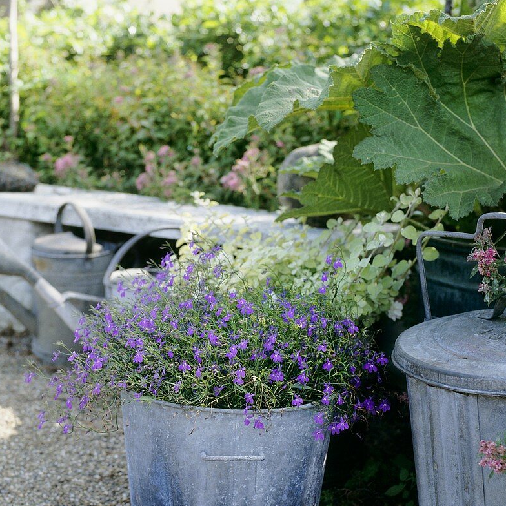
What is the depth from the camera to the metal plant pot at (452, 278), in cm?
245.9
